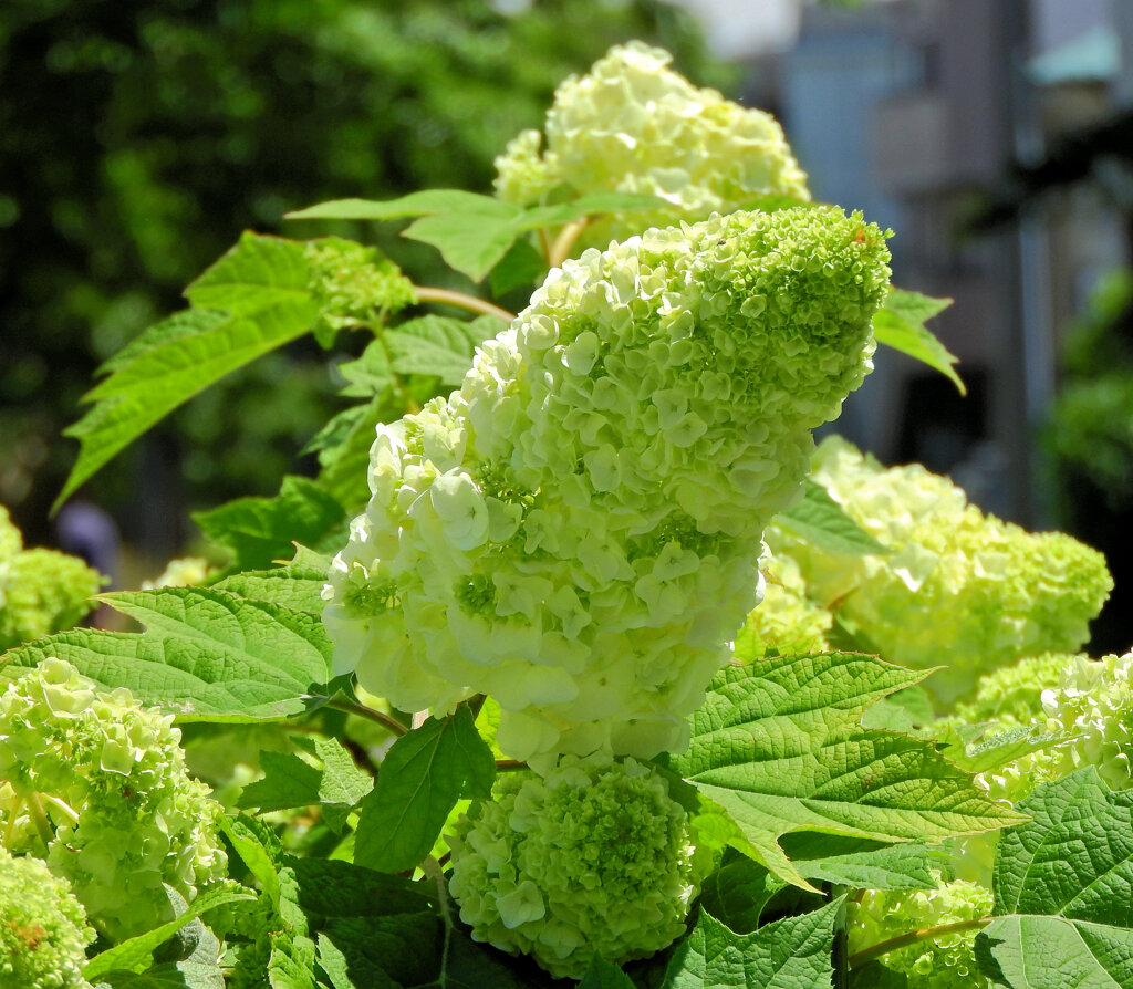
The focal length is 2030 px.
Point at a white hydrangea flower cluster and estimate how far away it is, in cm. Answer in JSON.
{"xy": [609, 483], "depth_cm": 76.2}
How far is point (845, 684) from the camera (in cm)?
84.0
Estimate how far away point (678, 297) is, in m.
0.756
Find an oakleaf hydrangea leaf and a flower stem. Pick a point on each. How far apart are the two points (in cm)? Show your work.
Oakleaf hydrangea leaf: pixel (822, 761), depth ≈ 82.3 cm
Flower stem: pixel (914, 938), depth ≈ 83.2 cm
Gap in the image plane ≈ 8.3 cm
Depth gap = 83.2 - 82.3 = 0.9 cm
Straight-line distance = √(gap in the image plane² + depth gap²) = √(8.3² + 0.9²) = 8.3 cm
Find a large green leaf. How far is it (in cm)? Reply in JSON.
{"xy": [474, 220], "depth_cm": 112.8}
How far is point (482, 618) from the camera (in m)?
0.785
